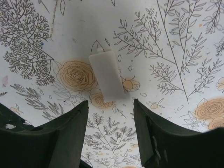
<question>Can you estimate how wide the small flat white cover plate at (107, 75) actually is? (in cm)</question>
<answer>Best guess: 2.4 cm.</answer>
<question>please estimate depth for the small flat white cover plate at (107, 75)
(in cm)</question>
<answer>14.0 cm or so.</answer>
